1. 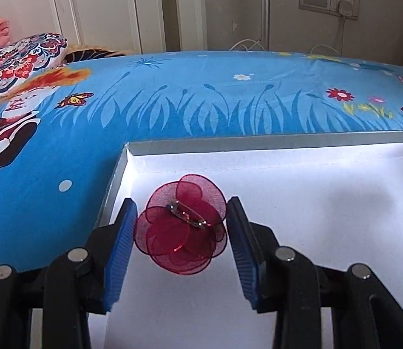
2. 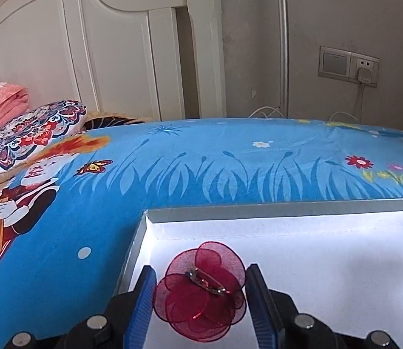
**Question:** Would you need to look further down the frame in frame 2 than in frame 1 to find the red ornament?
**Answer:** yes

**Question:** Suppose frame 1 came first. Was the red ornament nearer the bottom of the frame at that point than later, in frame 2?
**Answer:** no

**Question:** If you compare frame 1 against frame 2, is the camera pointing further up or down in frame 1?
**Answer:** down

